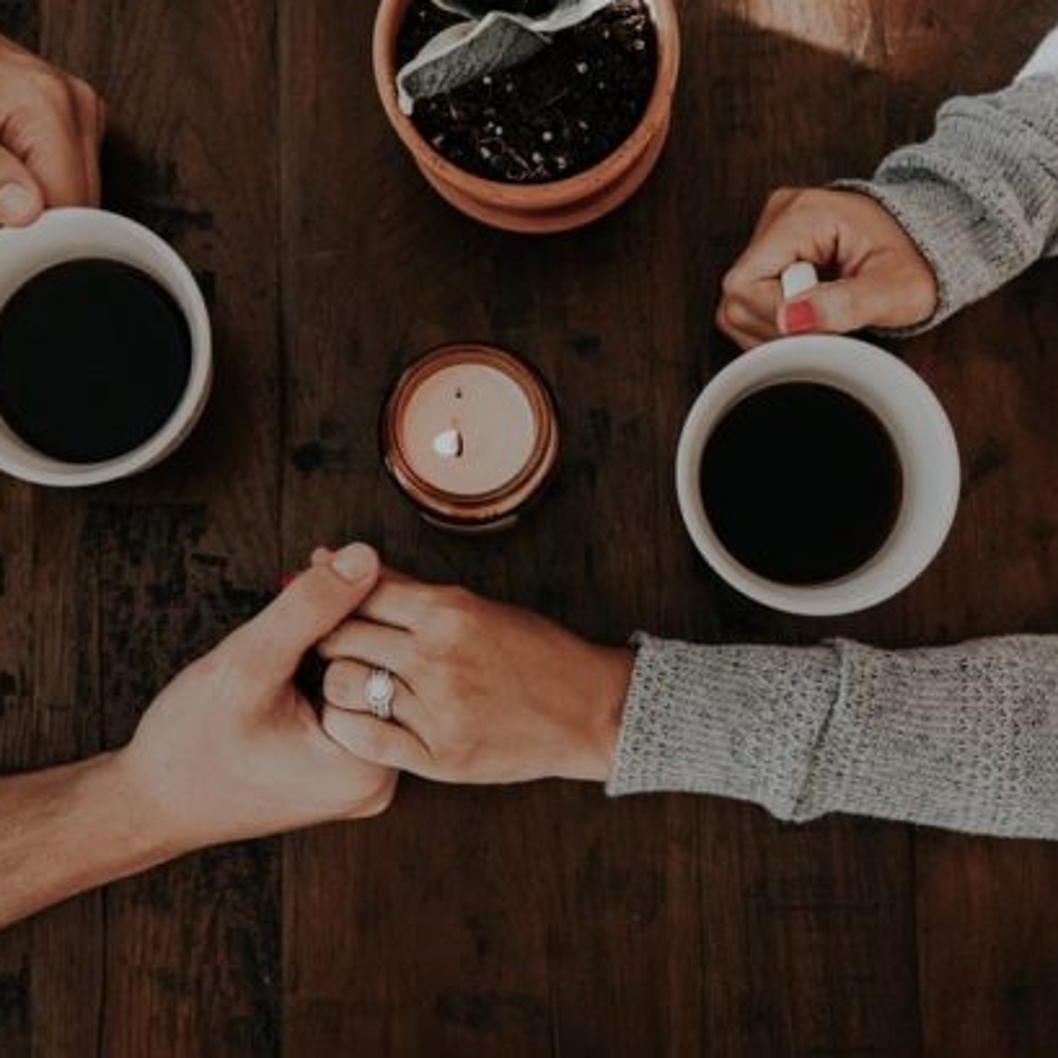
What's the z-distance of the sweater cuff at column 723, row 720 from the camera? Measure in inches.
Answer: ~28.9 in
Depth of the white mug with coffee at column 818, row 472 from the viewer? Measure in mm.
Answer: ~729 mm
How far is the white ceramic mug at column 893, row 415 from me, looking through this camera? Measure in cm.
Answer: ~70.7 cm
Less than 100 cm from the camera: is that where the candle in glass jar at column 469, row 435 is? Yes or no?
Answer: Yes
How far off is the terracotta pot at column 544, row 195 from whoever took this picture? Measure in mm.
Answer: ~687 mm
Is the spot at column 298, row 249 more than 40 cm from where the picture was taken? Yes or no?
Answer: Yes
